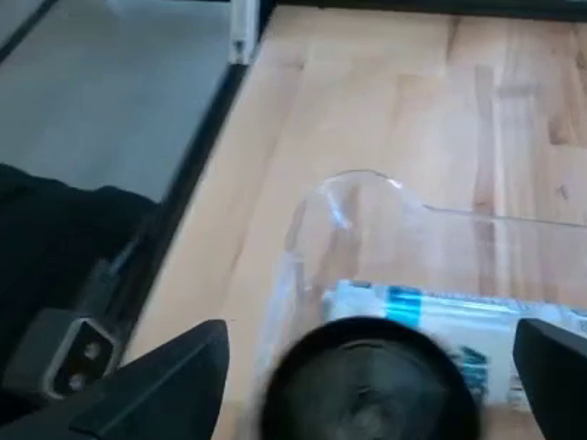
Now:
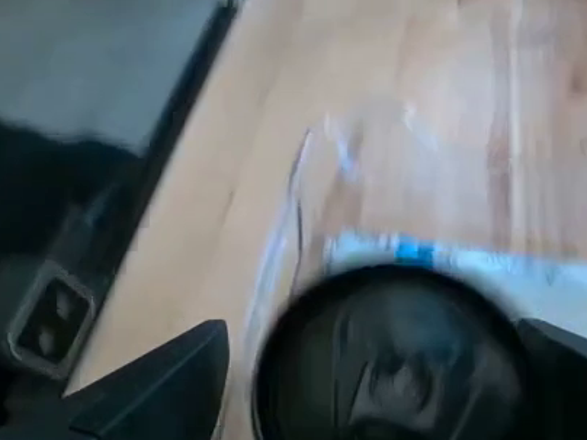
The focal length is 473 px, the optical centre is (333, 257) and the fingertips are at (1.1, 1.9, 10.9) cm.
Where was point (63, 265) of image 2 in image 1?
[91, 311]
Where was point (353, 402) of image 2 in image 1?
[335, 434]
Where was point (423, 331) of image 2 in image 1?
[390, 378]
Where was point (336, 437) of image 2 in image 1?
out of view
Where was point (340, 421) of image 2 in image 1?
out of view
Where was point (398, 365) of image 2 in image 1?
[367, 405]
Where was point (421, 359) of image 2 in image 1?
[387, 400]
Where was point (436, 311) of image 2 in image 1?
[402, 362]
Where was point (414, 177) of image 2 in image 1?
[405, 231]
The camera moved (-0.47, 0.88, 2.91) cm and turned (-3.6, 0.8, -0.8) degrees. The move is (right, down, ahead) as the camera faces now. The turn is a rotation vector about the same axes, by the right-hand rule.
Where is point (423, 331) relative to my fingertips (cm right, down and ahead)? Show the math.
Match in image 1: (390, 378)
Lens distortion: small
Corrected for the turn = (390, 378) rotated by (3.6, -0.8, 0.8) degrees = (381, 347)
Shift in x = 381 - 423 = -42 px
Pixels from centre = 381 - 333 = 48 px
Depth = (focal length × move right - pixels from centre × move ahead) / shift = (473 × (-0.47) - 48 × 2.91) / (-42) = (-222.31 - 139.68) / (-42) = -361.99 / (-42) = 8.6 cm
Right of the camera = (x - centre x) × depth / focal length = (423 - 333) × 8.6 / 473 = 1.6 cm
Down from the camera = (y - centre y) × depth / focal length = (331 - 257) × 8.6 / 473 = 1.3 cm
From the fingertips = (right, down, depth) - fingertips = (1.6, 1.3, 8.6) - (1.1, 1.9, 10.9) = (0.5, -0.6, -2.3) cm
Is that point where the fingertips would close? maybe
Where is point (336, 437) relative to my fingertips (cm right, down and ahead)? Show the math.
Match in image 1: out of view, so can't triangulate
Depth ≈ 9.0 cm
Right of the camera = (x - centre x) × depth / focal length = (336 - 333) × 9.0 / 473 = 0.1 cm
Down from the camera = (y - centre y) × depth / focal length = (437 - 257) × 9.0 / 473 = 3.4 cm
From the fingertips = (right, down, depth) - fingertips = (0.1, 3.4, 9.0) - (1.1, 1.9, 10.9) = (-1.0, 1.5, -1.9) cm
Is that point where the fingertips would close? yes
